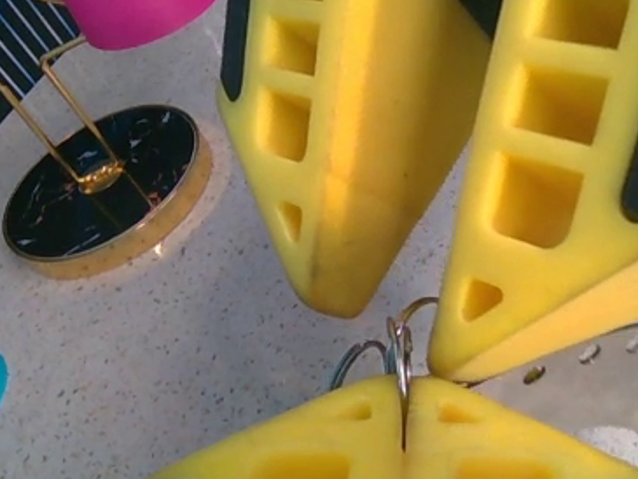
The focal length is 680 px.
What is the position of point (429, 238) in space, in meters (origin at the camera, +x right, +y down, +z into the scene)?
(0.065, -0.001, 0.396)

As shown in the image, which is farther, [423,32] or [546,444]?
[423,32]

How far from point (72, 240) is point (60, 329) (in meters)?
0.060

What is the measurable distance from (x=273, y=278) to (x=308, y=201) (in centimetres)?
32.2

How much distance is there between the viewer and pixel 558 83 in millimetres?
73

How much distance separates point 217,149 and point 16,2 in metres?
0.310

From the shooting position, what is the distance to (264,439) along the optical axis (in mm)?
77

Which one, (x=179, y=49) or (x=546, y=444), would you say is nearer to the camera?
(x=546, y=444)

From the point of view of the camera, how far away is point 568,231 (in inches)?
2.89

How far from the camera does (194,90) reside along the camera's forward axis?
1.924 ft

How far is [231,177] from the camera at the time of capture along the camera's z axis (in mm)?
494

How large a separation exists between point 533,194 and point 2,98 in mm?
680

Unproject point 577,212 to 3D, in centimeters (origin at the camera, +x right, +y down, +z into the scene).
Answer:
(2.8, -0.3, 7.2)

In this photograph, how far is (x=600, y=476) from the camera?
6.6cm

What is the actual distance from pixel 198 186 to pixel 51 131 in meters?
0.207

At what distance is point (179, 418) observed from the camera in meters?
0.383

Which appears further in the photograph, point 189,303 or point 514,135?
point 189,303

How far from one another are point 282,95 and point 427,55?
0.084 ft

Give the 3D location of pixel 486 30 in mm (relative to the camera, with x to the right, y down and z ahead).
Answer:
(31, -39, 121)

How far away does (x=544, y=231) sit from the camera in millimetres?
81

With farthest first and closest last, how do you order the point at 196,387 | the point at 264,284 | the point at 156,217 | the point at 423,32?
1. the point at 156,217
2. the point at 264,284
3. the point at 196,387
4. the point at 423,32

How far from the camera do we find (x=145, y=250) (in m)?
0.475

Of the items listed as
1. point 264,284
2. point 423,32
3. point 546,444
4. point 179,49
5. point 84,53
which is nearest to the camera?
point 546,444
